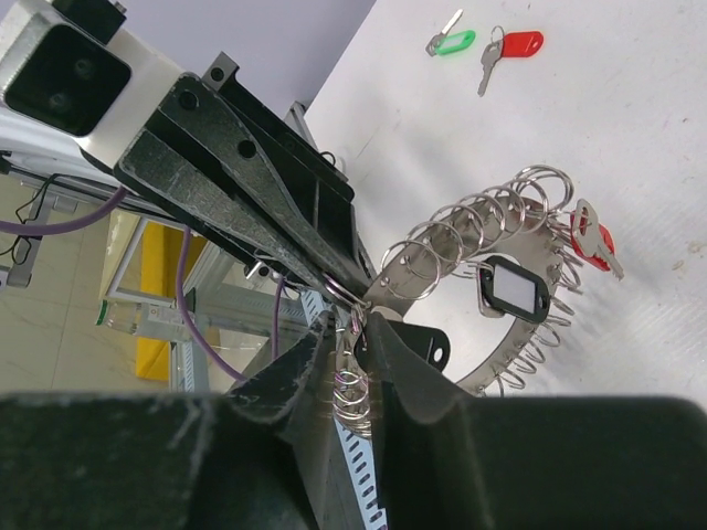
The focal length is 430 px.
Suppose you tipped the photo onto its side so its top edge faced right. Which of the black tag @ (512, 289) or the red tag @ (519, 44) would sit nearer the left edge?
the black tag
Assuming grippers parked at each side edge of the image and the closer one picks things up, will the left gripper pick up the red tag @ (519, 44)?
no
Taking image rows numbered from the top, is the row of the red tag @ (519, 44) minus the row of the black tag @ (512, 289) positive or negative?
negative
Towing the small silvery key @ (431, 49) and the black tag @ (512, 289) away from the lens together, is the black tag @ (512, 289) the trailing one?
yes
